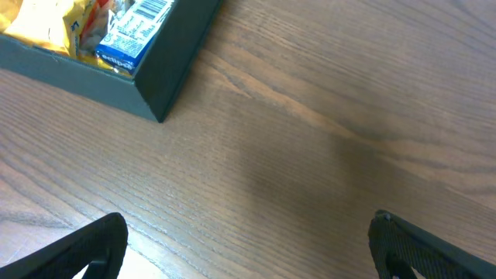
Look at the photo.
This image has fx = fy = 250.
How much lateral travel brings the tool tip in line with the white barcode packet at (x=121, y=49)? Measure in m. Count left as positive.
0.095
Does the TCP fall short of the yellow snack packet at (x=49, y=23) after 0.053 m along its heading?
yep
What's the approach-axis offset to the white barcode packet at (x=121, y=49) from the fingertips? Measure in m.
0.128
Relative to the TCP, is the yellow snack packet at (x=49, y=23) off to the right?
nope
